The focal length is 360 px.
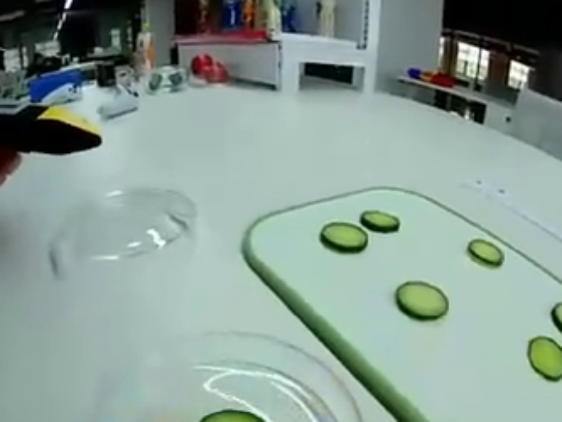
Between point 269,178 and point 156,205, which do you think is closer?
point 156,205

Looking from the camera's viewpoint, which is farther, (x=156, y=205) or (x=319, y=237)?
(x=156, y=205)

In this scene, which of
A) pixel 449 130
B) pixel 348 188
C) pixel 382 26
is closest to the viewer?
pixel 348 188

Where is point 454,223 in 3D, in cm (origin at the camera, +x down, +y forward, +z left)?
(0.6, 28.9, -15.4)

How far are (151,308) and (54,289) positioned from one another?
69 millimetres

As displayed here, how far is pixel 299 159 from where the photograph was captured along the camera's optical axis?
412mm

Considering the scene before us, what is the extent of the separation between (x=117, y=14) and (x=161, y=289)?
6609 millimetres

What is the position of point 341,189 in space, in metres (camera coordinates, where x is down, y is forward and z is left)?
(-0.021, 0.341, -0.059)

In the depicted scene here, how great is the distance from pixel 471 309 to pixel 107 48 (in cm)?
662.9

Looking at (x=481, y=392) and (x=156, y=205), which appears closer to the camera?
(x=481, y=392)

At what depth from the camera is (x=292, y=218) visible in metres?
0.270

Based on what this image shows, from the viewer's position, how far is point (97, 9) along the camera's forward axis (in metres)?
4.923

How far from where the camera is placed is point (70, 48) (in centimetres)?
500.7

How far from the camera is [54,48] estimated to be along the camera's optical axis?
16.325 feet

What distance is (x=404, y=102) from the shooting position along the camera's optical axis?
3.381 feet

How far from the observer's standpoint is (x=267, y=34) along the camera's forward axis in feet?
2.833

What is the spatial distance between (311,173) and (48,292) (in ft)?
0.907

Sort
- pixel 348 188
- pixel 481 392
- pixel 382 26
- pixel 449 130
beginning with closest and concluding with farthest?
pixel 481 392, pixel 348 188, pixel 449 130, pixel 382 26

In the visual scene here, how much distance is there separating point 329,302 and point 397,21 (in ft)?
9.906

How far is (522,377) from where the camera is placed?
0.467 feet

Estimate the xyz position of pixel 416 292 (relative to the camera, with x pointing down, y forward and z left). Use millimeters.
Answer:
(45, 194, -80)

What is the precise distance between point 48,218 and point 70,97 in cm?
82.3

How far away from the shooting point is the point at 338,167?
15.68 inches
